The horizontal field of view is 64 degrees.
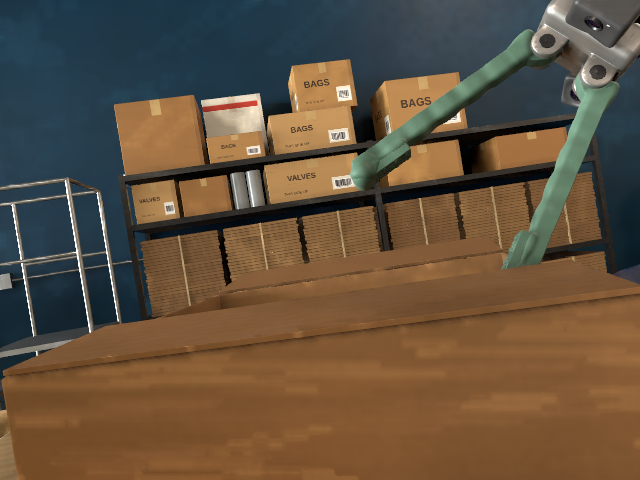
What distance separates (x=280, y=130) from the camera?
12.396 feet

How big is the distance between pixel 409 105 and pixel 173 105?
1751 millimetres

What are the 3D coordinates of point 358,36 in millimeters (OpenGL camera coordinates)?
(337, 1780, -4484)

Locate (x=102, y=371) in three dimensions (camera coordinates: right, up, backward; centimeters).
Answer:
(-10.4, -6.3, -24.4)

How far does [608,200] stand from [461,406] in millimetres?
5274

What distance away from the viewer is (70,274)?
4.14 metres

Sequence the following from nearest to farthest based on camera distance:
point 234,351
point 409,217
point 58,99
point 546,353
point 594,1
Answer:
point 546,353 → point 234,351 → point 594,1 → point 409,217 → point 58,99

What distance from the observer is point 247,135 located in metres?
3.71

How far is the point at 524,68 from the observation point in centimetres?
468.3

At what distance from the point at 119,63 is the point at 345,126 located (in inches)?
77.60

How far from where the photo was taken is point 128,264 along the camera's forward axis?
13.770ft

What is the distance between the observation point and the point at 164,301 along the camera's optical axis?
3628mm

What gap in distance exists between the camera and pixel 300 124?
3.80m

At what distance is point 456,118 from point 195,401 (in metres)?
4.01

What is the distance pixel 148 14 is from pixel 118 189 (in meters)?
1.48

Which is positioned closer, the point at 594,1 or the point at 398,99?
the point at 594,1

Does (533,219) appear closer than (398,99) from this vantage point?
Yes

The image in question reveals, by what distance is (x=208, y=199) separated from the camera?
3.68 metres

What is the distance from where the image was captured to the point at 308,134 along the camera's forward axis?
3.81 meters

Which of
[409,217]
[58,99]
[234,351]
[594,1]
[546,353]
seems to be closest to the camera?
[546,353]

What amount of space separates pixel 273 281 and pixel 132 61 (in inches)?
167.42

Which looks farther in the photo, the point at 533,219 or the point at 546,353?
the point at 533,219

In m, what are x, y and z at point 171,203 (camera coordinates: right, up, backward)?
(-1.057, 0.260, -3.647)
